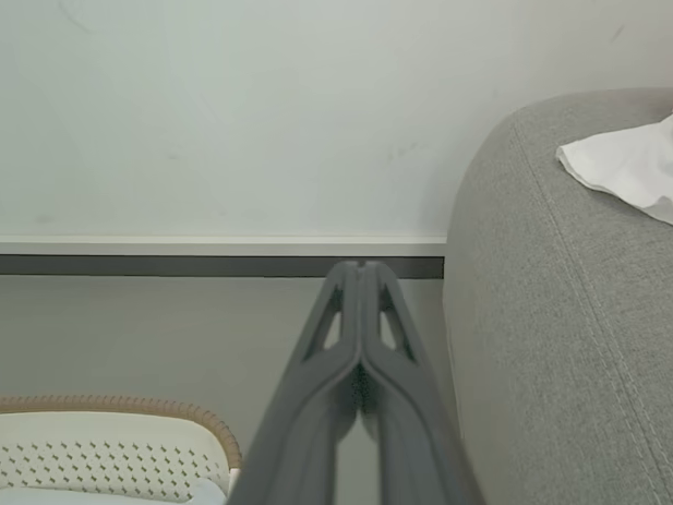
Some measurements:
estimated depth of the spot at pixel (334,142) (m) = 0.65
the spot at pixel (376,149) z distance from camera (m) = 0.66
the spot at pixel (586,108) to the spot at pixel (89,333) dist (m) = 0.65
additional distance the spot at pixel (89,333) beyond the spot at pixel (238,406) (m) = 0.10
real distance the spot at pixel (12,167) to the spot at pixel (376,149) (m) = 0.47
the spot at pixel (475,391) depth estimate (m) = 0.38
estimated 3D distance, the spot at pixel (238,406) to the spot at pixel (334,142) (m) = 0.33
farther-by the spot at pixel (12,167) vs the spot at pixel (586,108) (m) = 0.29
